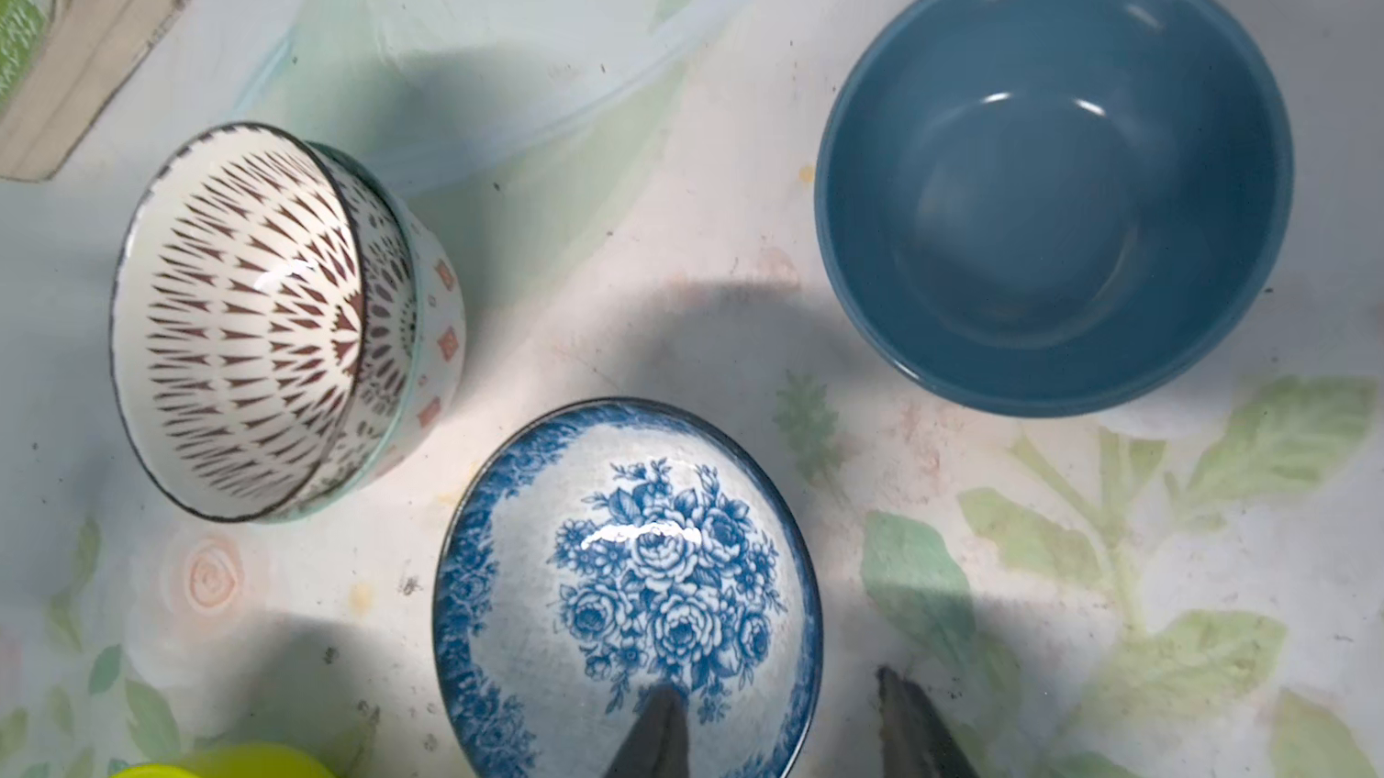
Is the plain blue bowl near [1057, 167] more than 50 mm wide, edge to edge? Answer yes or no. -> yes
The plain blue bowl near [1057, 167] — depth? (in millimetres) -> 201 mm
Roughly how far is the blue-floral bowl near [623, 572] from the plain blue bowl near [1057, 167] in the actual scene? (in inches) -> 7.5 in
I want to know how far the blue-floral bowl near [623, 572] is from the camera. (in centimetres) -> 20.8 cm
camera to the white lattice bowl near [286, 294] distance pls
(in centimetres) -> 23.4 cm
